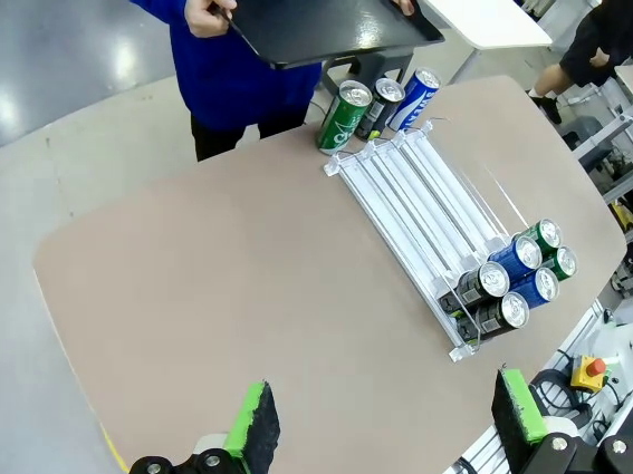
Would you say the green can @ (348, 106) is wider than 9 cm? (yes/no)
No.
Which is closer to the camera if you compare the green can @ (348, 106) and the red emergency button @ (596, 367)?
The green can.
